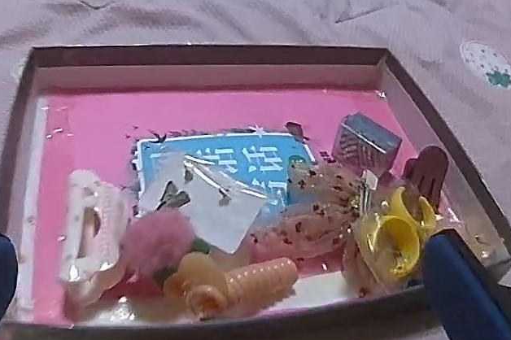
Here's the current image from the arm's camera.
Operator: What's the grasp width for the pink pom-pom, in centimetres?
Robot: 3.8
